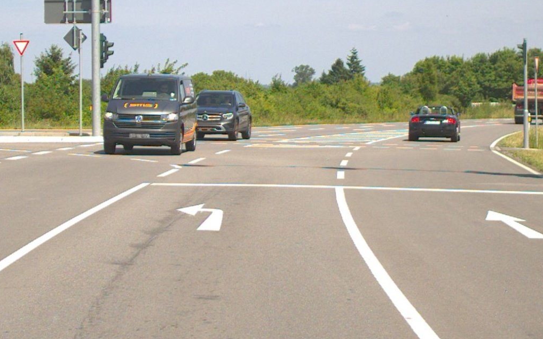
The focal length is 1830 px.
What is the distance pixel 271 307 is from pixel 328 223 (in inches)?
342

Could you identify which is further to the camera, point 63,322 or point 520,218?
point 520,218

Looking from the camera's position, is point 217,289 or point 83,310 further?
point 217,289

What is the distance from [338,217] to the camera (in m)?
22.8

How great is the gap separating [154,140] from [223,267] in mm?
28036

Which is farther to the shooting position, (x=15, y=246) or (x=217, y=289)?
(x=15, y=246)

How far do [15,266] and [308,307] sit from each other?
3.84m

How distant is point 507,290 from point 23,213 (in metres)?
9.67

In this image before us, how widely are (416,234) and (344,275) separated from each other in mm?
4677

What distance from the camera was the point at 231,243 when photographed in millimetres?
18621

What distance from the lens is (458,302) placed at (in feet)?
45.0

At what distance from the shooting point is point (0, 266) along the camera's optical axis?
15.9 m

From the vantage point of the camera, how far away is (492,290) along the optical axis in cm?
1466

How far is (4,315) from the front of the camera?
493 inches

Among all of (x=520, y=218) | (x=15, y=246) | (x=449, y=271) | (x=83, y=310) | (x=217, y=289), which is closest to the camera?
(x=83, y=310)

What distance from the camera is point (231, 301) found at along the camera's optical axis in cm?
1348

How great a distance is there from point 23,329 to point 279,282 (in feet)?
11.2

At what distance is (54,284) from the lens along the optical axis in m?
14.5

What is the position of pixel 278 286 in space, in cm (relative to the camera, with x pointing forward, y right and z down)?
(1440, 6, 92)

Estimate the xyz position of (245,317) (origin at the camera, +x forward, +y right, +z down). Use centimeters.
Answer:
(1254, -18, 101)

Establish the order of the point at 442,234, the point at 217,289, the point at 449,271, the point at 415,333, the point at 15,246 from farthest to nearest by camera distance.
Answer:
the point at 442,234, the point at 15,246, the point at 449,271, the point at 217,289, the point at 415,333

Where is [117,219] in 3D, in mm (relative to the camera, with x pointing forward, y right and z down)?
(21884, -1840, 600)

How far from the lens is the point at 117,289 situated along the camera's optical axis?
14.3 metres
